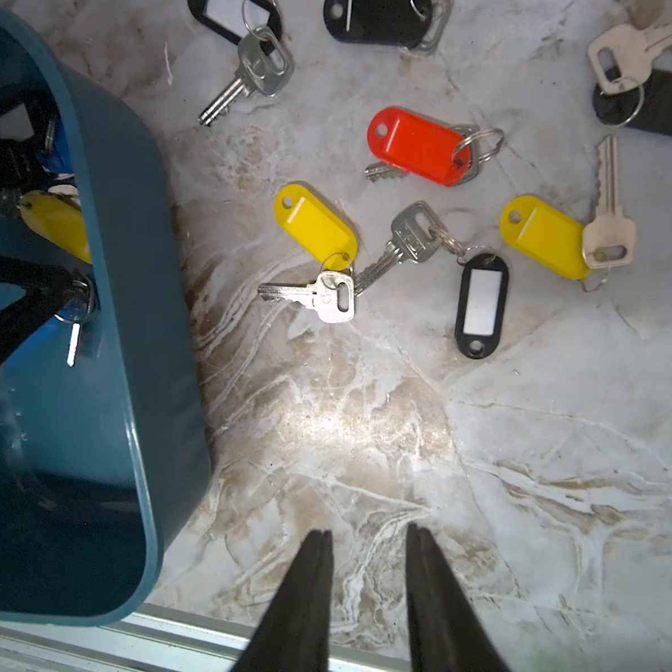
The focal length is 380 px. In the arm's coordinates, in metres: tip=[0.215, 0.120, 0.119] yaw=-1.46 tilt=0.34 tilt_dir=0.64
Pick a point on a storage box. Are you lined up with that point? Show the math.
Storage box: pixel (166, 325)
Going straight down, the gripper lands at: (408, 400)
Offset right in the image ~ -0.112 m
Offset up in the image ~ 0.040 m
Image right, in the arm's axes = (cos(yaw), sin(yaw)) = (cos(-1.46), sin(-1.46)) = (0.111, -0.994)
Image up, in the arm's axes = (-sin(yaw), cos(yaw)) = (0.994, 0.111)
Move = offset right * image right + offset up * image up = -0.112 * (0.111, -0.994) + 0.040 * (0.994, 0.111) = (0.027, 0.116) m
Goal = tip + move = (0.215, 0.120) + (0.027, 0.116) = (0.242, 0.236) m
Length of the move = sqrt(0.027**2 + 0.116**2) = 0.119 m
Lined up (within 0.02 m)? 0.119 >= 0.02, so no
